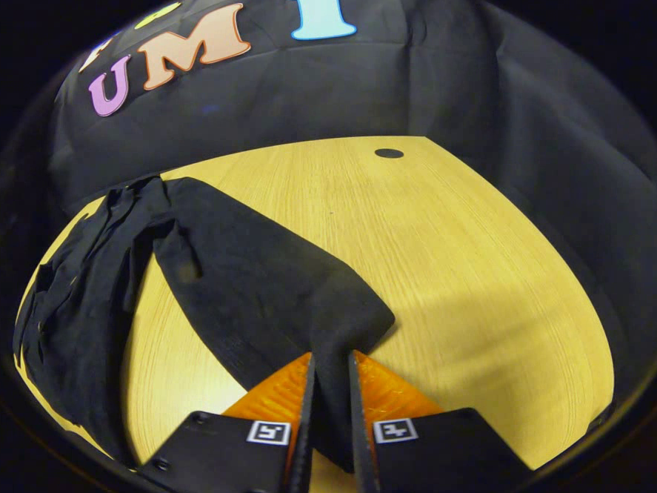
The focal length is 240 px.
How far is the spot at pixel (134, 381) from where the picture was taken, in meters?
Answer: approx. 0.127 meters
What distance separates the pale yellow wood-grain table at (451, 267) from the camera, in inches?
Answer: approx. 7.8 inches
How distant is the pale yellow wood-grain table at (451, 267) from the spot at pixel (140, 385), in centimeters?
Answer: approx. 30.1 centimeters
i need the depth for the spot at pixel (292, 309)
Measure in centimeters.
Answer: approx. 17.0 centimeters
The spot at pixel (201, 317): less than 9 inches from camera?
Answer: yes
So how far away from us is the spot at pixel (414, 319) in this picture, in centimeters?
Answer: approx. 16.4 centimeters
